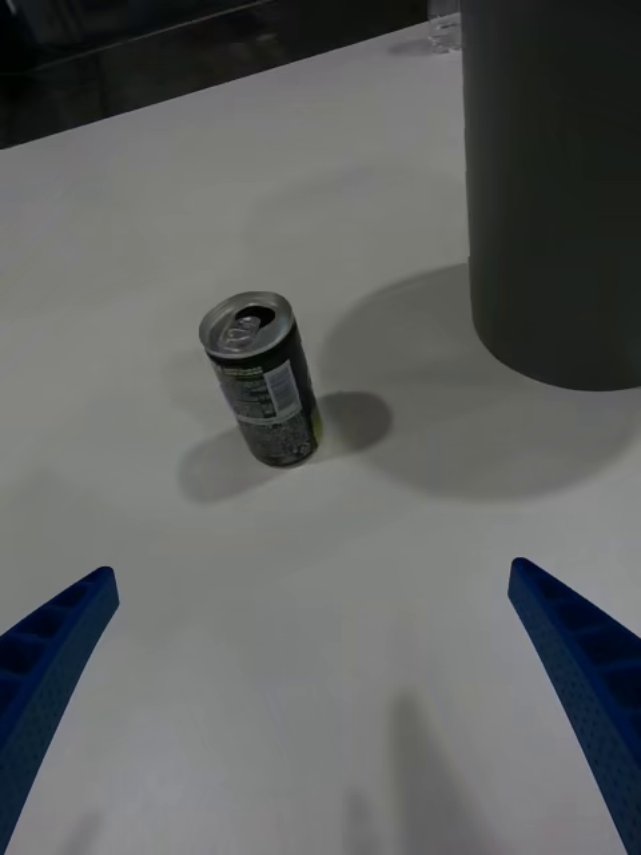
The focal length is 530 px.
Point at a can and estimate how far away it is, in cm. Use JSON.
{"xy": [263, 380], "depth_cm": 28.1}
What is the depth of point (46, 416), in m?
0.415
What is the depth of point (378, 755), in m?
0.240
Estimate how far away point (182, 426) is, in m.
0.384
